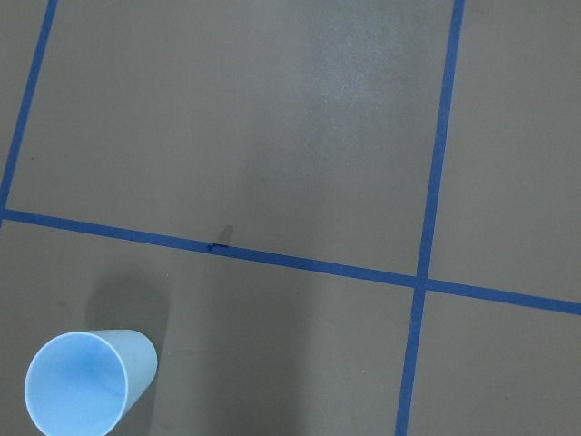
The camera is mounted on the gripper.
> Tell me the distance from the viewpoint to the cup @ 83,386.
34.9 centimeters
> What's the range from the camera to the surface at 253,35?
40.4 centimeters
> What's the camera depth reading for the surface at 147,246?
38.7 centimeters
